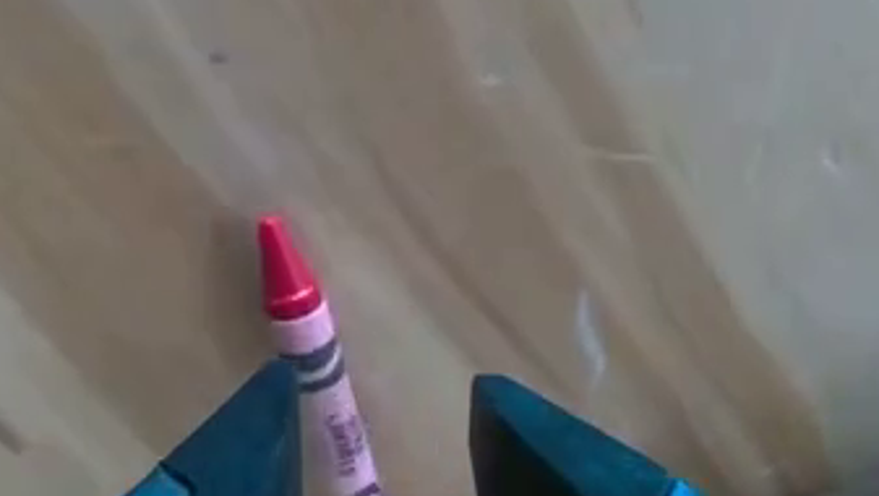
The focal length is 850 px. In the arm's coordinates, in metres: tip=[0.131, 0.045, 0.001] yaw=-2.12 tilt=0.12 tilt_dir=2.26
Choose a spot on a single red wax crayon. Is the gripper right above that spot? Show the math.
Single red wax crayon: at (335, 445)
Going straight down, the gripper lands at: (405, 332)
Gap right in the image ≈ -0.010 m
Gap up in the image ≈ -0.017 m
Image right, in the arm's axes = (cos(yaw), sin(yaw)) = (cos(-2.12), sin(-2.12)) = (-0.522, -0.853)
Image up, in the arm's axes = (-sin(yaw), cos(yaw)) = (0.853, -0.522)
Move = gap right × image right + gap up × image up = -0.010 × (-0.522, -0.853) + (-0.017) × (0.853, -0.522) = (-0.009, 0.017) m
New position = tip + move = (0.131, 0.045) + (-0.009, 0.017) = (0.122, 0.062) m
Distance to move = √((-0.009)² + 0.017²) = 0.019 m
Lined up (within 0.02 m)? 0.019 < 0.02, so yes
